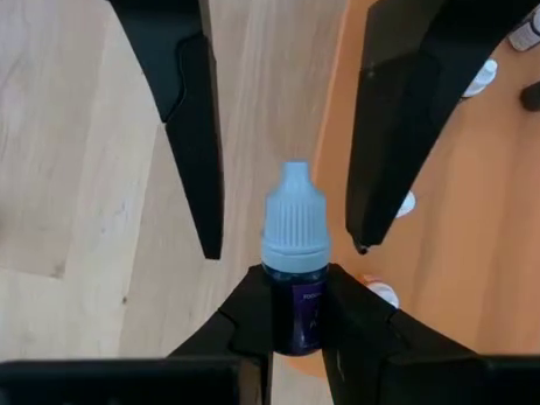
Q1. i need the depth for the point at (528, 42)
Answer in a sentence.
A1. From the viewpoint of this photo, the point at (528, 42) is 240 mm away.

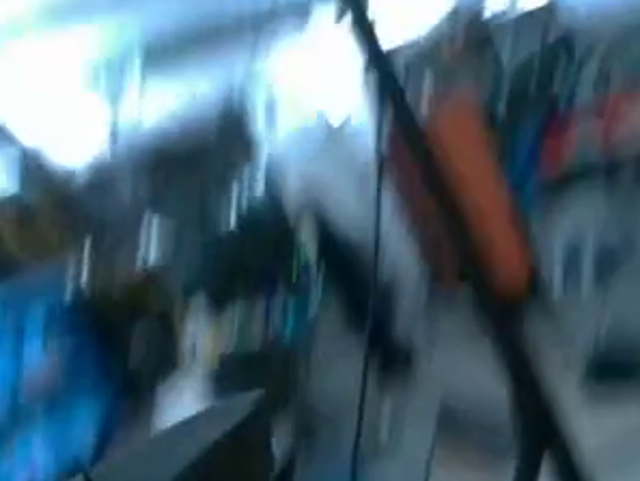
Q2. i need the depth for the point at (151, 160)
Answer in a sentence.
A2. From the viewpoint of this photo, the point at (151, 160) is 3564 mm away.

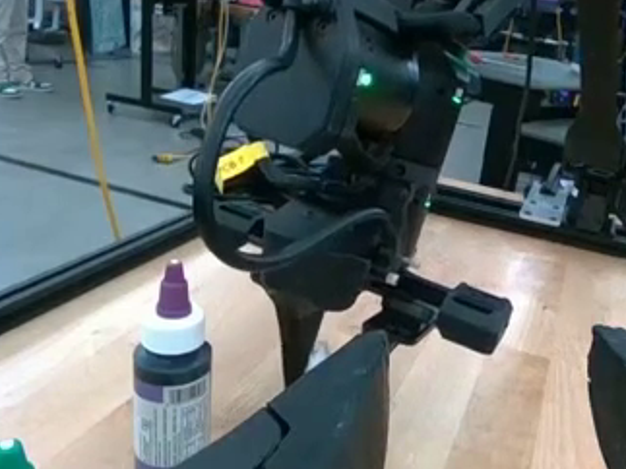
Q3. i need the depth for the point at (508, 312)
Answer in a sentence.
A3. From the viewpoint of this photo, the point at (508, 312) is 325 mm away.

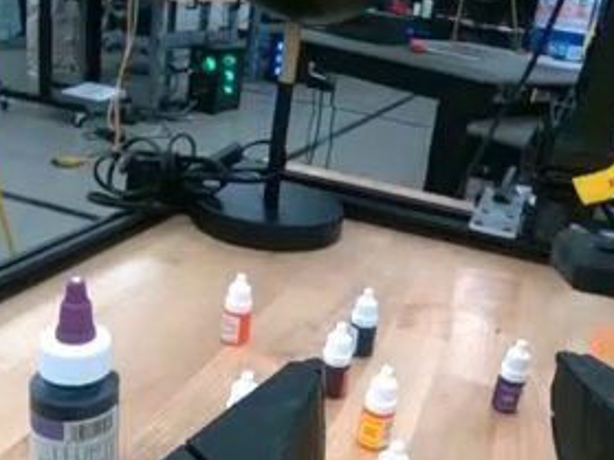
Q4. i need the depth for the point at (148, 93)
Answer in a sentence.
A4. From the viewpoint of this photo, the point at (148, 93) is 4622 mm away.

